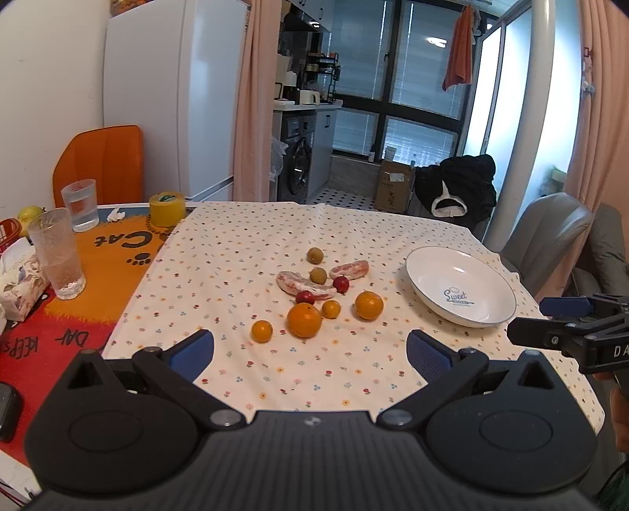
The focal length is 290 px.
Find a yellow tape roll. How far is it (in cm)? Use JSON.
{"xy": [167, 204], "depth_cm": 52.6}
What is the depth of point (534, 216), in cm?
108.9
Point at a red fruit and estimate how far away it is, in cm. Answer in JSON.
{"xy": [341, 282], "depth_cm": 42.6}
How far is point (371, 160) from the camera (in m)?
2.78
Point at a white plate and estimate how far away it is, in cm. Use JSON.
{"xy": [464, 290], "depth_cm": 46.0}
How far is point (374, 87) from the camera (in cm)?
248.7
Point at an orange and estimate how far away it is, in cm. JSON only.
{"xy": [304, 316], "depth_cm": 33.7}
